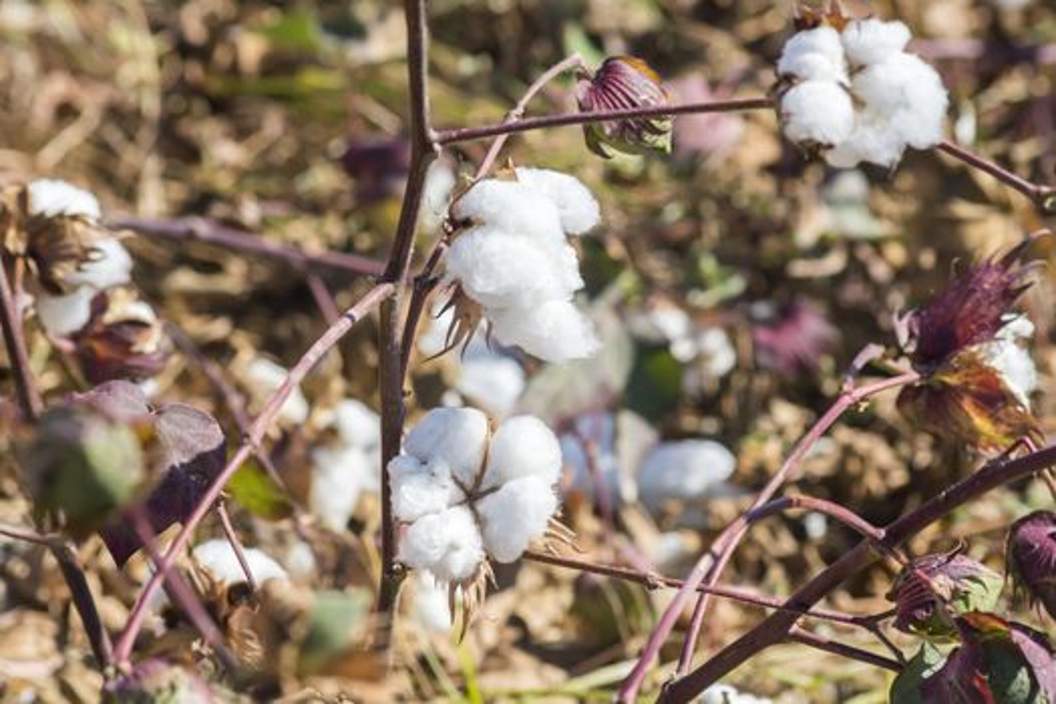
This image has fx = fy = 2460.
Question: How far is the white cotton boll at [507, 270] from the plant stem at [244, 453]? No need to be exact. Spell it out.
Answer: thirteen centimetres

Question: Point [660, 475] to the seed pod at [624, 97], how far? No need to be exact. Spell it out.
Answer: fifty-four centimetres

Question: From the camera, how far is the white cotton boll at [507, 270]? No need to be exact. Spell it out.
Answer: ninety-seven centimetres

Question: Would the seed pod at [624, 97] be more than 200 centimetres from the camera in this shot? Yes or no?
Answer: no

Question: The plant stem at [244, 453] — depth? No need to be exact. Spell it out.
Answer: ninety-three centimetres

